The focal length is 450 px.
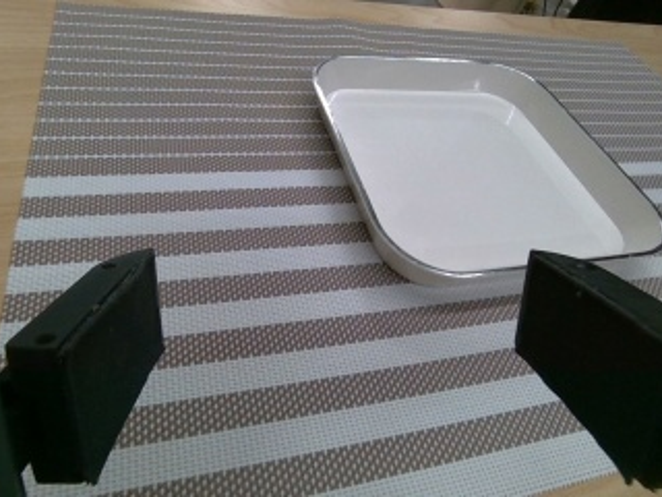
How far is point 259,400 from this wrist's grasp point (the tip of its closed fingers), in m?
0.06

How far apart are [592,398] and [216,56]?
0.25 metres

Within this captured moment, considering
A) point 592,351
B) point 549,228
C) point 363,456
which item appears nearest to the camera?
point 592,351

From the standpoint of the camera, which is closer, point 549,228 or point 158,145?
point 158,145

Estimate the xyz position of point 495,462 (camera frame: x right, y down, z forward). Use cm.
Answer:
(5.4, 7.1, 15.3)

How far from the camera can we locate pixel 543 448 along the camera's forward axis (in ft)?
0.53

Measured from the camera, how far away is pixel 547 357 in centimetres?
9.2

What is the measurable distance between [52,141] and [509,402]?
0.22 m

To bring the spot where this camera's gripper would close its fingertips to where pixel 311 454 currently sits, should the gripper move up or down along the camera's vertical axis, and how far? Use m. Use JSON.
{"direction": "down", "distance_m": 0.057}

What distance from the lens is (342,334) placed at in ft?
0.55

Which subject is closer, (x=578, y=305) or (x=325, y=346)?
(x=578, y=305)

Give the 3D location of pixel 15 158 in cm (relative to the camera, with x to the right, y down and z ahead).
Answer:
(-13.4, -3.8, 18.0)

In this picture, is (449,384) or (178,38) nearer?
(449,384)

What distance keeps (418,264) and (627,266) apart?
126 millimetres

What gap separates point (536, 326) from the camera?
95 mm

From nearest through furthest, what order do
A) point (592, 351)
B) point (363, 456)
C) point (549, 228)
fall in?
1. point (592, 351)
2. point (363, 456)
3. point (549, 228)

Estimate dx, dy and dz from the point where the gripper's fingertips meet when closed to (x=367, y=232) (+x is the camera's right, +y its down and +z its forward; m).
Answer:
(0.014, -0.014, 0.088)

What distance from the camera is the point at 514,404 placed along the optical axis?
0.17 m

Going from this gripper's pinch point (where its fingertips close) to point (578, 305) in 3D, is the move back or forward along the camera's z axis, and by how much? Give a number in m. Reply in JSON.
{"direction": "back", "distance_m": 0.030}

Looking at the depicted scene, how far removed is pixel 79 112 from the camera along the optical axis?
0.673ft

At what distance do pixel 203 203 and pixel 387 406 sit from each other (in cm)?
11.0

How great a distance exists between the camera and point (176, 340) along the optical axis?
150 mm

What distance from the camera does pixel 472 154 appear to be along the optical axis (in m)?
0.26

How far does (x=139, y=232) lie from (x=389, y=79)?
0.18 m

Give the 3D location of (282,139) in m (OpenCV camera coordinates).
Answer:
(-0.025, -0.055, 0.227)

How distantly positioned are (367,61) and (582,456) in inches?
8.47

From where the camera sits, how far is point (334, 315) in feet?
0.56
